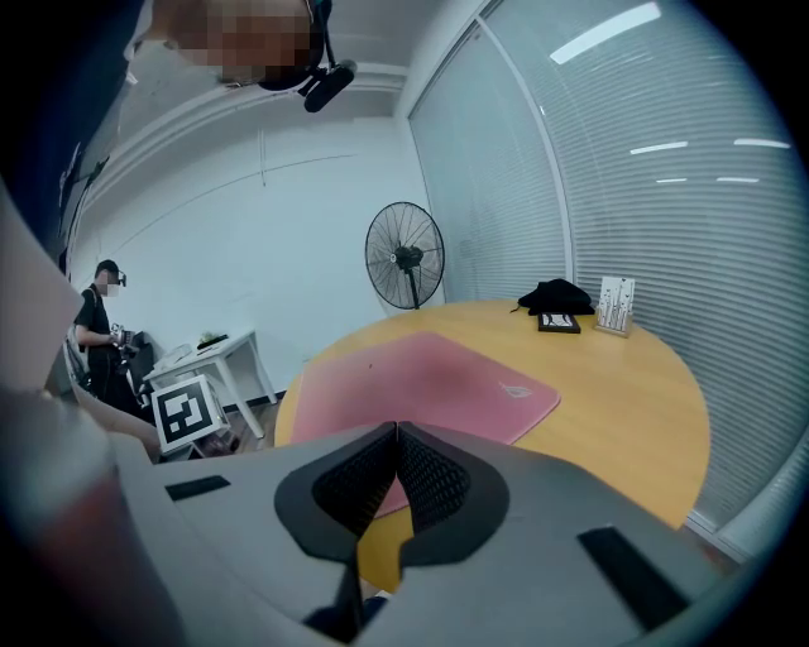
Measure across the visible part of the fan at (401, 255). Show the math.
Physical size ~ 55.4 cm
Opposite edges: (365, 255), (444, 255)
Size in pixels = 444 - 365 = 79 px
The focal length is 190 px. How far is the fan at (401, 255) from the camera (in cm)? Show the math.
Distance from the camera = focal length * physical size / size in pixels = 190 * 55.4 / 79 = 133.2 cm
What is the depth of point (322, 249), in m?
1.449
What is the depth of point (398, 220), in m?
1.220
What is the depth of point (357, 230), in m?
1.489
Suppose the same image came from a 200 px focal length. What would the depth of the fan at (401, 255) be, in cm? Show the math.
Distance from the camera = focal length * physical size / size in pixels = 200 * 55.4 / 79 = 140.3 cm
